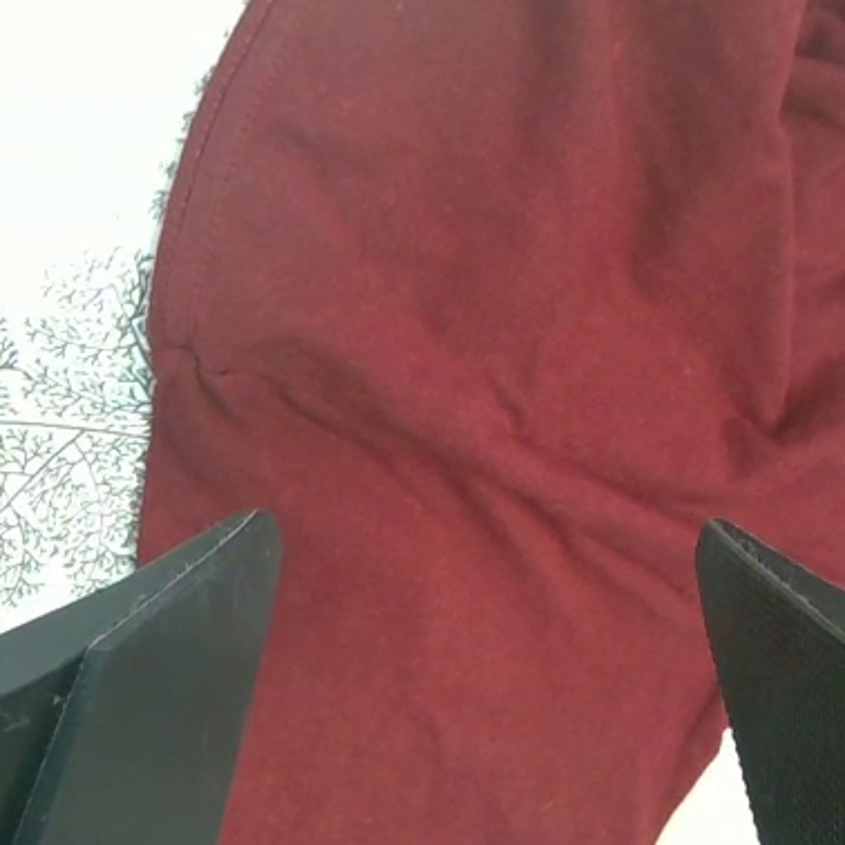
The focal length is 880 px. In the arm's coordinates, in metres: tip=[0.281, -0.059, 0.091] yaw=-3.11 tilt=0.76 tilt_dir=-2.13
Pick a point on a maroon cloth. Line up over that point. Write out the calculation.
Maroon cloth: pixel (611, 217)
Spot straight below the gripper: (340, 431)
Offset right in the picture: about 0.074 m
Offset up in the picture: about 0.050 m
Picture right, in the arm's axes = (cos(yaw), sin(yaw)) = (cos(-3.11), sin(-3.11)) = (-1.000, -0.032)
Picture up, in the arm's axes = (-sin(yaw), cos(yaw)) = (0.032, -1.000)
Move = offset right * picture right + offset up * picture up = 0.074 * (-1.000, -0.032) + 0.050 * (0.032, -1.000) = (-0.072, -0.052) m
Target = tip + move = (0.281, -0.059) + (-0.072, -0.052) = (0.209, -0.111) m
Length of the move = sqrt((-0.072)^2 + (-0.052)^2) = 0.089 m
Lined up before the move (within 0.02 m)? 0.089 >= 0.02, so no
